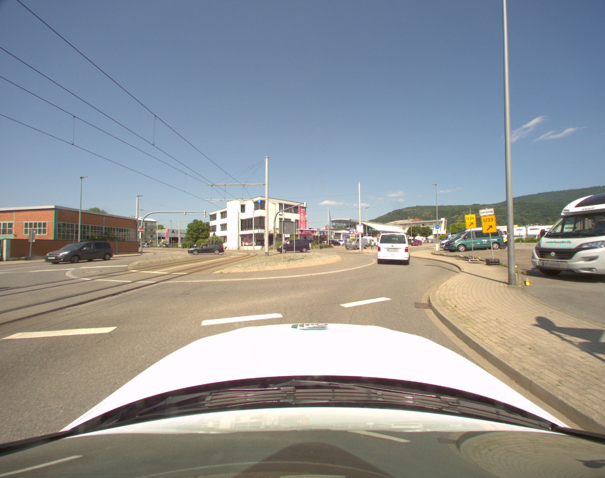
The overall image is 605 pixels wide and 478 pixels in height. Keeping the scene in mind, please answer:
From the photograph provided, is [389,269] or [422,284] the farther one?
[389,269]

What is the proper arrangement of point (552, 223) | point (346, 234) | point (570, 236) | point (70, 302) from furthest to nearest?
point (346, 234), point (552, 223), point (570, 236), point (70, 302)

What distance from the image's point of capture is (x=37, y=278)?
10.5m

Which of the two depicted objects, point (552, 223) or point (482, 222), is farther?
point (482, 222)

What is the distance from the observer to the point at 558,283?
249 inches

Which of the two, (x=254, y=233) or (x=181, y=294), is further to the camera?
(x=254, y=233)

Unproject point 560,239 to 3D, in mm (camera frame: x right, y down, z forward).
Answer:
(8061, 60, 7191)

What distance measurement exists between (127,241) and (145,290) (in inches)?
1464

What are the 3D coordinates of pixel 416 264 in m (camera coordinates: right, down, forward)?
(6.69, 1.63, 13.85)

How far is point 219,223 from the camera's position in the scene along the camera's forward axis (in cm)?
6600

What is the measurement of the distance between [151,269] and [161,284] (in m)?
6.56

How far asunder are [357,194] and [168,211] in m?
28.0

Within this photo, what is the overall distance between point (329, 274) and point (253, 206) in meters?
43.9

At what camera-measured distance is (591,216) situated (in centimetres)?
834

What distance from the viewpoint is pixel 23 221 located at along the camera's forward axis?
25477 mm

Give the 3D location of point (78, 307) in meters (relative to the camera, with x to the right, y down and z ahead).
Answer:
(-5.50, 1.65, 5.46)

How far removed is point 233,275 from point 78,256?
1734 cm

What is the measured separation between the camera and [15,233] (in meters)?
25.4

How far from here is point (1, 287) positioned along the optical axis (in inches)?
316

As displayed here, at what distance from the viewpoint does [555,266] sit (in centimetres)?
712

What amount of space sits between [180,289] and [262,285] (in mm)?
2627

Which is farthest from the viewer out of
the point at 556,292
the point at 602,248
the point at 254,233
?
the point at 254,233

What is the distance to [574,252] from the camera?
6.55 meters
